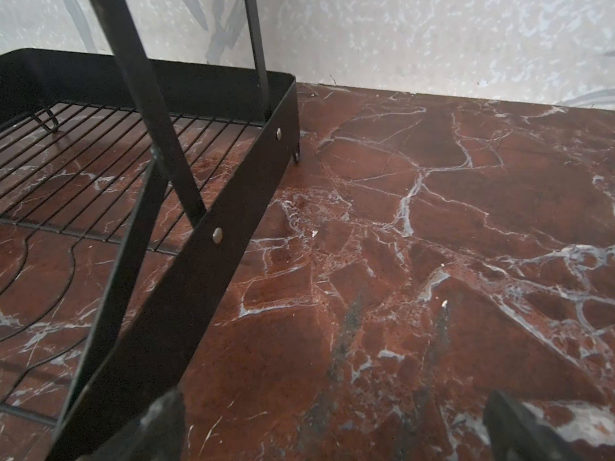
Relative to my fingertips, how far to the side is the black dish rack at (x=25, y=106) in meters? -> left 0.309 m
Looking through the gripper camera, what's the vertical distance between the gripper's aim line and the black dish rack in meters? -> up 0.057 m
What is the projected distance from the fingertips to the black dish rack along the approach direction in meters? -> approximately 0.255 m
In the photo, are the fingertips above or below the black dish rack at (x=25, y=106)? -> below
